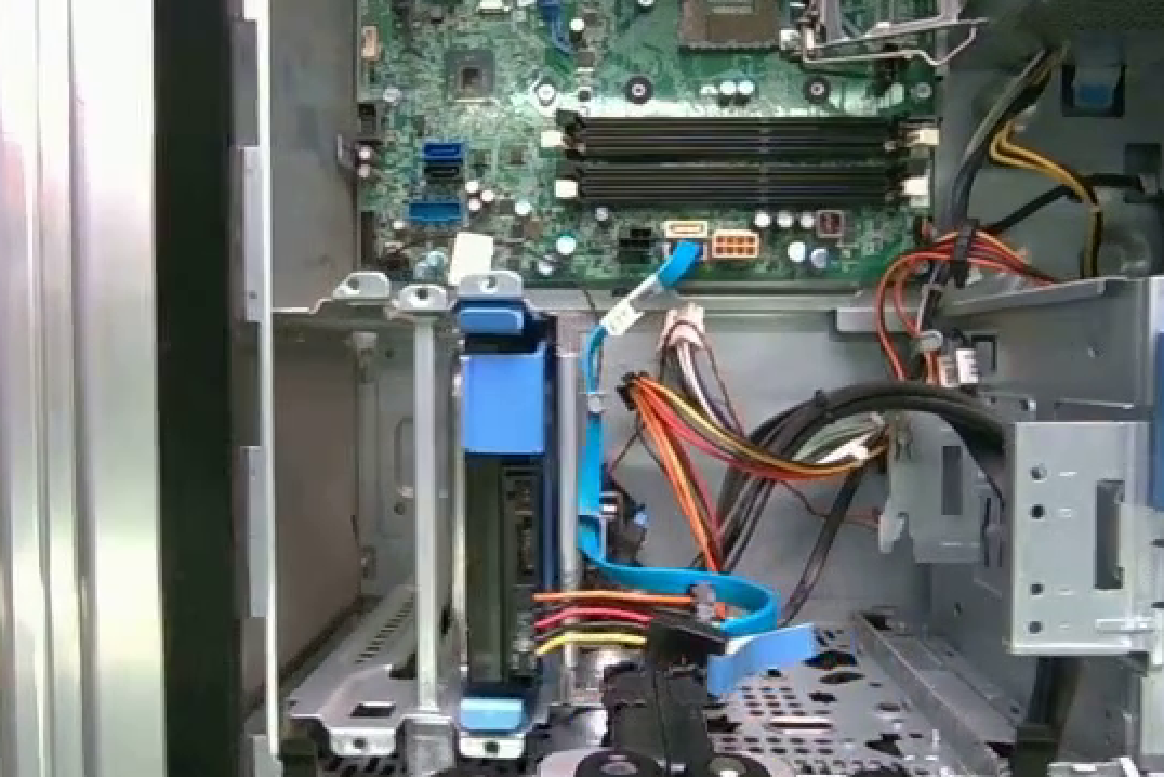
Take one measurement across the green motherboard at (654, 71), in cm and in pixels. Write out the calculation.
Physical size: about 24.8 cm
Edges: (360, 71), (933, 71)
Size in pixels = 933 - 360 = 573 px
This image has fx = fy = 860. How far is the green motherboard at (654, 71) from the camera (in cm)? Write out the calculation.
Distance = focal length * physical size / size in pixels = 860 * 24.8 / 573 = 37.2 cm
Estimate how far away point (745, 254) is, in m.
0.360
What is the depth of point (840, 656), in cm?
34.5
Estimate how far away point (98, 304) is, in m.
0.398
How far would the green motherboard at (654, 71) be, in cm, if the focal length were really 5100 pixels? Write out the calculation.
Distance = focal length * physical size / size in pixels = 5100 * 24.8 / 573 = 220.7 cm
